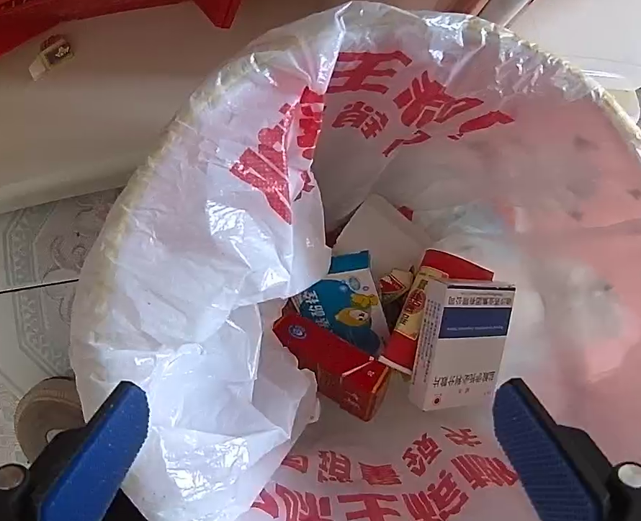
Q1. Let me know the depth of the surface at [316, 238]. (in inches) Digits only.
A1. 8.5

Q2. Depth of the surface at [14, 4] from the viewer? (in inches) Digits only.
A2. 6.8

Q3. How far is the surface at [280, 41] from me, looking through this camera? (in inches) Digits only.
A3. 5.3

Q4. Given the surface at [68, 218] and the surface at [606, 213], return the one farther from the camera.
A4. surface at [68, 218]

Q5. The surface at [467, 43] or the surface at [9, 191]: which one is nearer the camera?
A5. surface at [467, 43]

